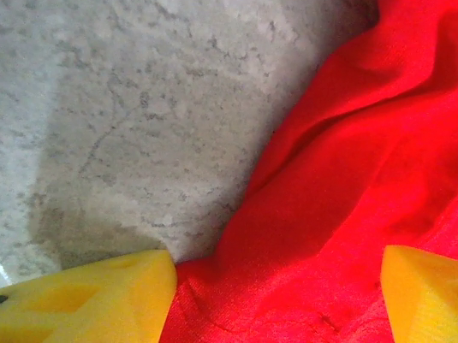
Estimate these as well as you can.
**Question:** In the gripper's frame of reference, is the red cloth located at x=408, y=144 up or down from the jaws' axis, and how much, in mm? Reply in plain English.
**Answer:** Jog 24mm up.

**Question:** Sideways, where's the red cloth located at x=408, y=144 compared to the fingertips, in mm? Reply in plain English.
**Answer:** From here, 43mm to the right.

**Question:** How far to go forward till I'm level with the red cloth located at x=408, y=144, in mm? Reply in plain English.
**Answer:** About 28mm along the axis.

